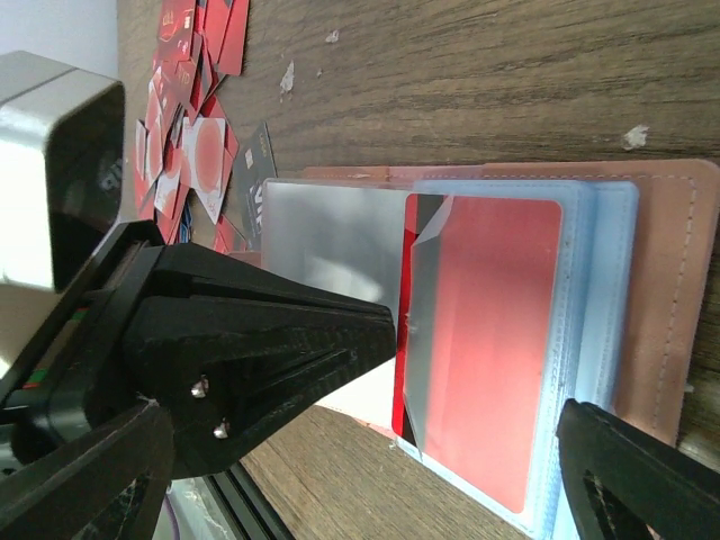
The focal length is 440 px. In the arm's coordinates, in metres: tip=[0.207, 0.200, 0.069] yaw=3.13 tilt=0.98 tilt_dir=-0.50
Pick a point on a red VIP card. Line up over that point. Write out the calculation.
Red VIP card: pixel (233, 45)
Going straight down, the gripper lands at: (492, 390)
Gap right in the image: about -0.200 m
Gap up in the image: about 0.171 m
Image right, in the arm's axes = (cos(yaw), sin(yaw)) = (cos(3.13), sin(3.13)) = (-1.000, 0.012)
Image up, in the arm's axes = (-sin(yaw), cos(yaw)) = (-0.012, -1.000)
Move = gap right * image right + gap up * image up = -0.200 * (-1.000, 0.012) + 0.171 * (-0.012, -1.000) = (0.198, -0.173) m
Goal = tip + move = (0.207, 0.200) + (0.198, -0.173) = (0.405, 0.027) m
Distance to move = sqrt(0.198^2 + (-0.173)^2) = 0.263 m
Lined up before the move (within 0.02 m)? 0.263 >= 0.02, so no
